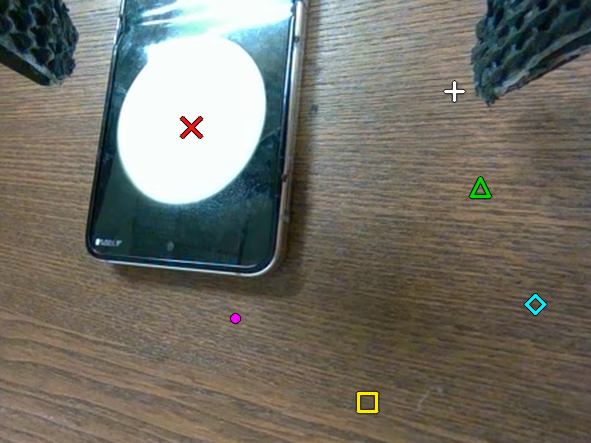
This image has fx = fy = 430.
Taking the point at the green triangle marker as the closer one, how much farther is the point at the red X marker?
2.2 cm
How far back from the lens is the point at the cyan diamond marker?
10.5 cm
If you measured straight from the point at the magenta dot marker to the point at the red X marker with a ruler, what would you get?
6.1 cm
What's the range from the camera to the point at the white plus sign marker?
11.7 cm
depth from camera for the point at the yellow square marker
11.5 cm
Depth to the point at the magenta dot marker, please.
13.0 cm
